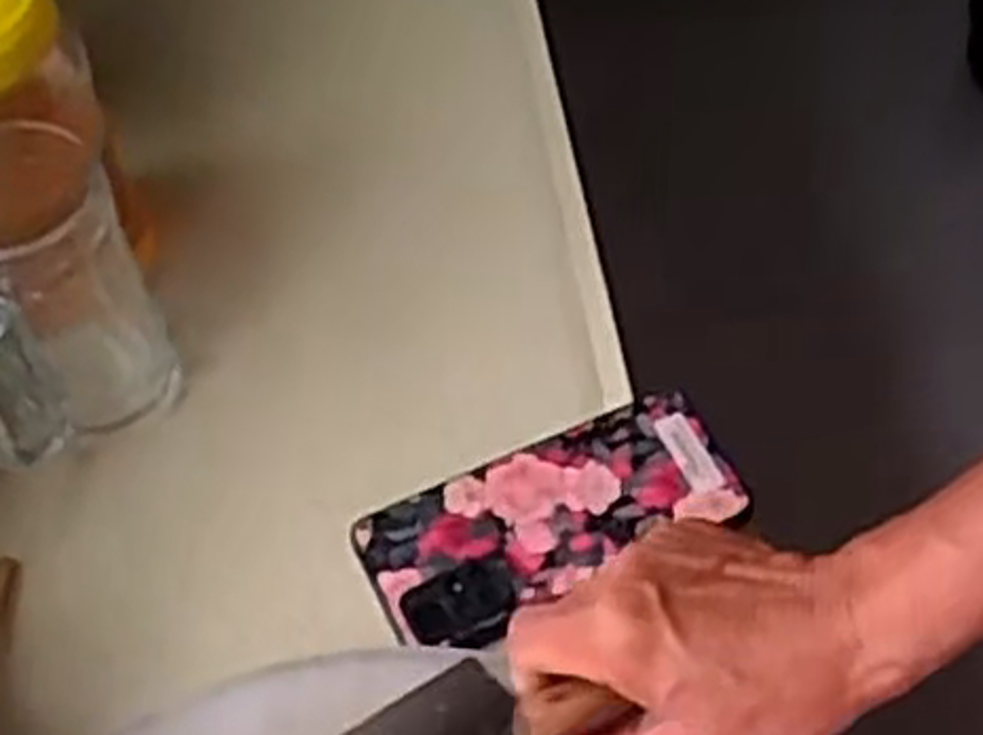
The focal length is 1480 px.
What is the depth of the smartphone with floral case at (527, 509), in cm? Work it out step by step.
Edges: (378, 603), (723, 453)
True span ≈ 16.4 cm
Span in pixels = √((723 − 378)² + (603 − 453)²) = 376 px
Depth = focal length × true span ÷ span in pixels = 1480 × 16.4 ÷ 376 = 64.6 cm
